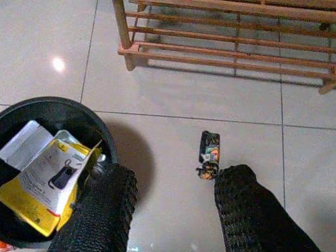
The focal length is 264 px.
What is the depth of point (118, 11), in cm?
53.9
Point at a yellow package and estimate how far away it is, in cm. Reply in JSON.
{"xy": [53, 184], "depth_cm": 48.2}
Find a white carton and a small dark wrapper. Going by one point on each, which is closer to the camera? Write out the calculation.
White carton: pixel (24, 143), depth ≈ 51.5 cm
Small dark wrapper: pixel (208, 154), depth ≈ 66.0 cm
Compare the depths: 51.5 < 66.0
Closer: white carton
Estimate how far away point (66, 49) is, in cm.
76.5
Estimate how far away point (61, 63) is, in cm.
75.6
